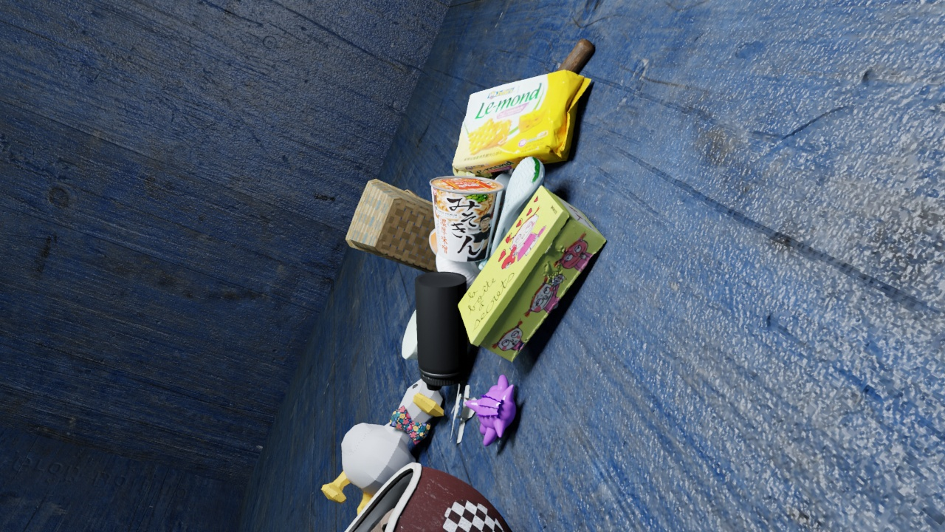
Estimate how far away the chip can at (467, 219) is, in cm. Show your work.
Edges: (467, 175), (467, 261)
Physical span parallel to the image plane ≈ 15.8 cm
Span in the image = 261 - 175 = 86 px
Focal length ≈ 680 px
Depth = focal length · physical span / span in the image = 680 · 15.8 / 86 = 124.9 cm
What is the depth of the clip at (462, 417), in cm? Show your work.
Edges: (466, 384), (459, 443)
Physical span parallel to the image plane ≈ 9.8 cm
Span in the image = √((466 - 459)² + (443 - 384)²) = 59 px
Depth = focal length · physical span / span in the image = 680 · 9.8 / 59 = 112.9 cm
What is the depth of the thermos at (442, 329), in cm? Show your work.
Edges: (440, 271), (443, 385)
Physical span parallel to the image plane ≈ 19.2 cm
Span in the image = √((443 - 440)² + (385 - 271)²) = 114 px
Depth = focal length · physical span / span in the image = 680 · 19.2 / 114 = 114.5 cm
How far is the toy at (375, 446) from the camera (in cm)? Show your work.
Edges: (328, 499), (438, 390)
Physical span parallel to the image plane ≈ 28.2 cm
Span in the image = √((438 - 328)² + (499 - 390)²) = 155 px
Depth = focal length · physical span / span in the image = 680 · 28.2 / 155 = 123.7 cm
